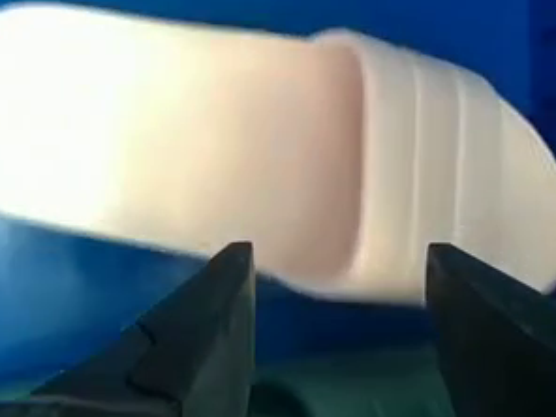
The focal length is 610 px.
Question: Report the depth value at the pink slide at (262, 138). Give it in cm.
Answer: 22.3 centimetres

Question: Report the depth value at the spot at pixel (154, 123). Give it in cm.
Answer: 21.5 centimetres

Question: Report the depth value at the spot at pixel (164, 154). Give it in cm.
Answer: 21.6 centimetres

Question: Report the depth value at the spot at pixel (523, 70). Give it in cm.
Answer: 27.5 centimetres

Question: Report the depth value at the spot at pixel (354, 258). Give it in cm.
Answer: 20.6 centimetres

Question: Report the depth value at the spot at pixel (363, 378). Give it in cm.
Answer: 23.0 centimetres

